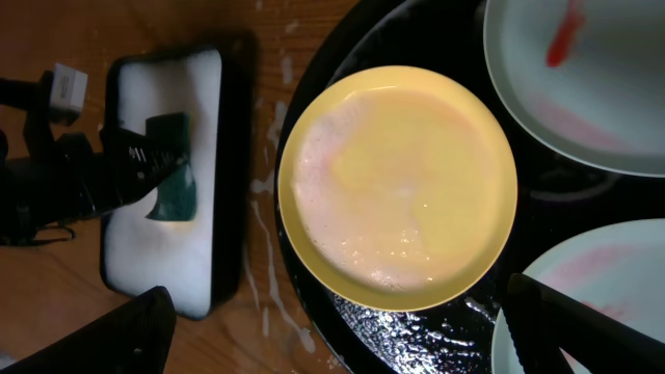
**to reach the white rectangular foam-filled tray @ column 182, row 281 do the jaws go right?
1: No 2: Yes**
1: No

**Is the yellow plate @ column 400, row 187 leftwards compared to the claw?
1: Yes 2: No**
2: No

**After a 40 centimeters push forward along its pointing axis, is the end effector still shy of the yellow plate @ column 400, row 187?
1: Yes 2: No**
2: No

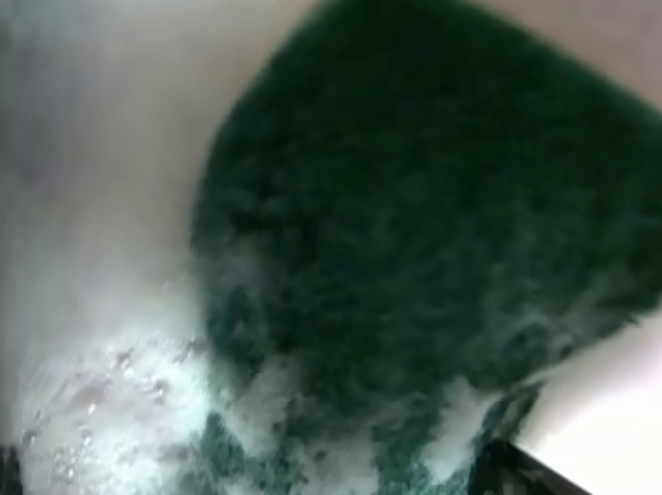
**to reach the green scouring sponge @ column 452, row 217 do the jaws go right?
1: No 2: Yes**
2: Yes

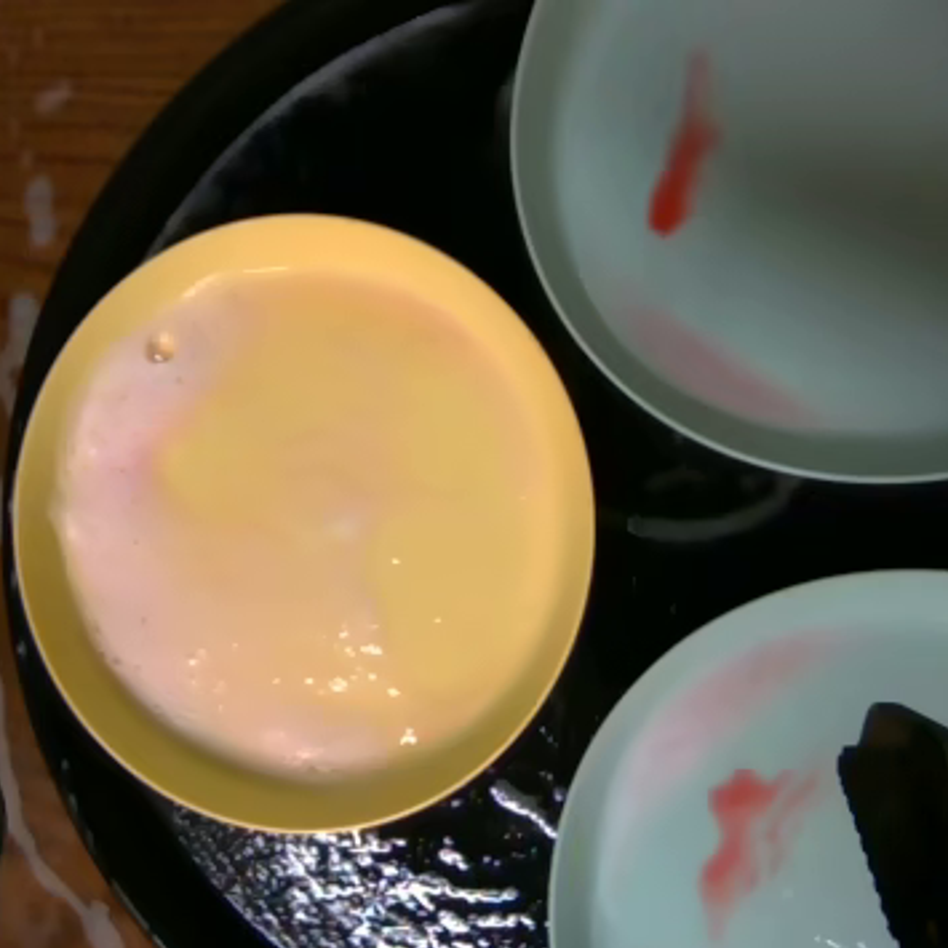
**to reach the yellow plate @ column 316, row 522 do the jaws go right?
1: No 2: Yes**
1: No

